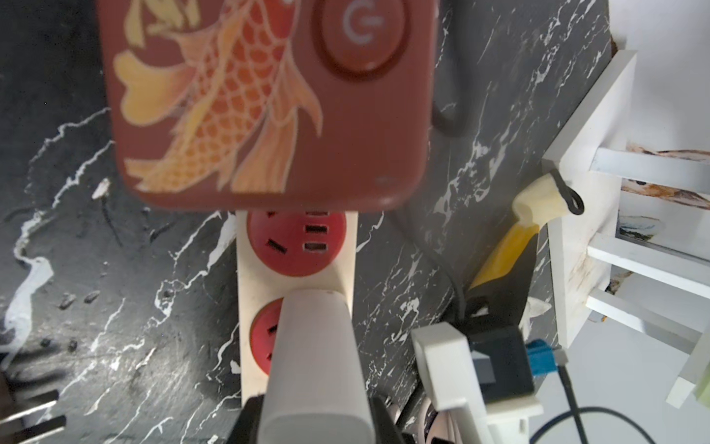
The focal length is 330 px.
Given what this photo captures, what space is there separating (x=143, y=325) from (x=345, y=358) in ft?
0.347

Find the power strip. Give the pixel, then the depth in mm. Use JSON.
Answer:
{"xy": [297, 261], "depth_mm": 121}

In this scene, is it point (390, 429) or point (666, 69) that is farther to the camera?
point (666, 69)

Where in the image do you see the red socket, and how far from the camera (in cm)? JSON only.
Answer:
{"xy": [262, 344], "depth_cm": 12.5}

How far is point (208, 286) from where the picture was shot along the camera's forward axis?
6.03 inches

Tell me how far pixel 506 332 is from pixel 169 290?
154 mm

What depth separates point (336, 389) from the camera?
0.248 feet

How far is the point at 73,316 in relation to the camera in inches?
4.68

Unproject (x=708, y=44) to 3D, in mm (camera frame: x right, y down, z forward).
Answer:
(327, -155, 354)

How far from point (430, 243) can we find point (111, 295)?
0.215 metres

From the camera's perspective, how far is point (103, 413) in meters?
0.137

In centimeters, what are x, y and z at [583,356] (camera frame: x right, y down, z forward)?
(46.3, 26.0, 73.1)

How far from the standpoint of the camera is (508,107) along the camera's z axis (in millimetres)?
280

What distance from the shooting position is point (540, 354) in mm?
164

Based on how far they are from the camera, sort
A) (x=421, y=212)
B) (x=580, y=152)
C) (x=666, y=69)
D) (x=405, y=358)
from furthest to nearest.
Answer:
(x=666, y=69) > (x=580, y=152) > (x=405, y=358) > (x=421, y=212)

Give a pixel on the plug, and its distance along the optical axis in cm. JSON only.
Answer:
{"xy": [316, 374], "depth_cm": 7.9}

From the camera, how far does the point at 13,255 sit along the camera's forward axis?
0.101 meters

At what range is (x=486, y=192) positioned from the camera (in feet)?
0.982

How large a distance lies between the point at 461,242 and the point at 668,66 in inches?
11.81

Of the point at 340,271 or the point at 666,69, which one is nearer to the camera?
the point at 340,271
